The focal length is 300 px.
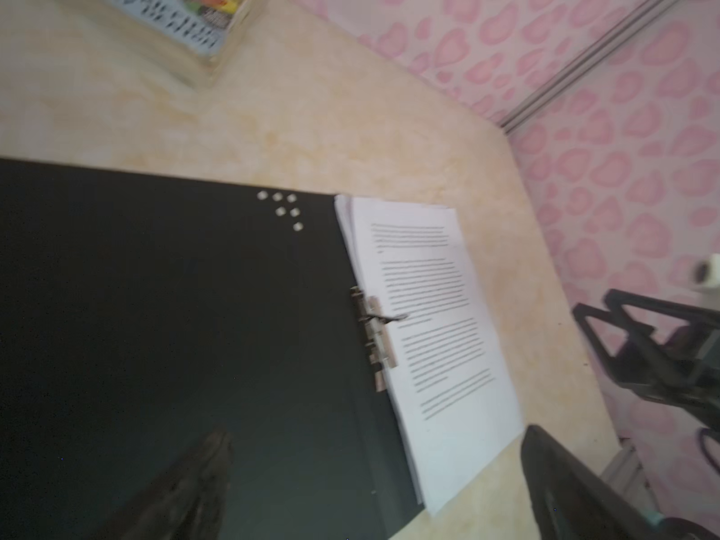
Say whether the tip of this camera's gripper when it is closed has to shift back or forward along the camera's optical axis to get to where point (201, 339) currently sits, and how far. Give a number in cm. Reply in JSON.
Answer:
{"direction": "forward", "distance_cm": 12.9}

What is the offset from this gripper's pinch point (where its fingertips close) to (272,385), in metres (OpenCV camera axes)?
(-0.071, 0.033, 0.144)

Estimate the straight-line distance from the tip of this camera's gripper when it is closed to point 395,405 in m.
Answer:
0.214

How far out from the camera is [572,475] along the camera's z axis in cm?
6.8

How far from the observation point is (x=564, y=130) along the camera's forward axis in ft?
2.231

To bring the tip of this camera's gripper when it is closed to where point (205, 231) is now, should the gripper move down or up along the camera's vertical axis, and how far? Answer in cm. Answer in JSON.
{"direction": "up", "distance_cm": 7.9}

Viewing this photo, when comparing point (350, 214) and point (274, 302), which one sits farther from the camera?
point (350, 214)

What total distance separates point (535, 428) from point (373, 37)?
0.611 metres

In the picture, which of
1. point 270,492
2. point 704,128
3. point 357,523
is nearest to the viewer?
point 270,492

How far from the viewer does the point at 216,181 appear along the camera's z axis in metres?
0.270

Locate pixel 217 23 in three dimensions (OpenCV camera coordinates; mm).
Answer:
(-132, -215, 288)

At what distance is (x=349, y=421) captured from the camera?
10.34 inches

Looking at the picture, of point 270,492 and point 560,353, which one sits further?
point 560,353

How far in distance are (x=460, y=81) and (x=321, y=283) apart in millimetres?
584

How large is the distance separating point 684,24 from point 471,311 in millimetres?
663

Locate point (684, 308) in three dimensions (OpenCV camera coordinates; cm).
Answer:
(27.5, 3.0, 24.0)

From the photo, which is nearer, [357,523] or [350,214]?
[357,523]

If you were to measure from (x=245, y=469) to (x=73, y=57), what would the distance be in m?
0.313

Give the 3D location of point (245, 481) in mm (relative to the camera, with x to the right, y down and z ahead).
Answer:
(-76, 133, 209)

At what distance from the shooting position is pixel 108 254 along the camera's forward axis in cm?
21.0

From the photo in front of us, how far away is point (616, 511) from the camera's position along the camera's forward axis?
0.058 m

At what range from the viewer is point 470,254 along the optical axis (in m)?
0.463

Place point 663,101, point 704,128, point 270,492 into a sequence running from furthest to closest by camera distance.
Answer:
point 663,101, point 704,128, point 270,492

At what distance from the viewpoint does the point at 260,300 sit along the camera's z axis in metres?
0.255

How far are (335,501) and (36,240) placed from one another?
25.7 cm

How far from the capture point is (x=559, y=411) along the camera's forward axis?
1.504 ft

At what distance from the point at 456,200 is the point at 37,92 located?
47.3 cm
